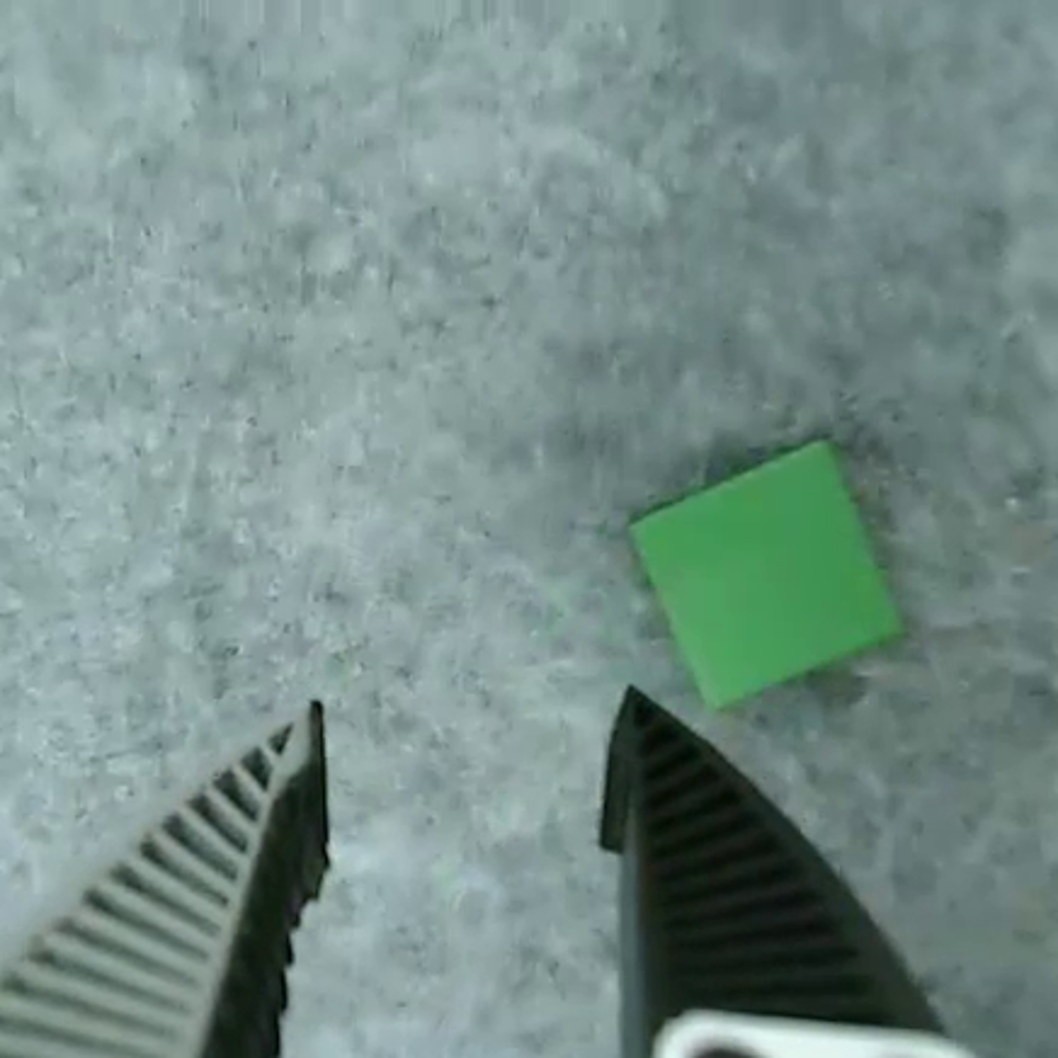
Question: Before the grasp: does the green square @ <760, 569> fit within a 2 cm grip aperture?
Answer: no

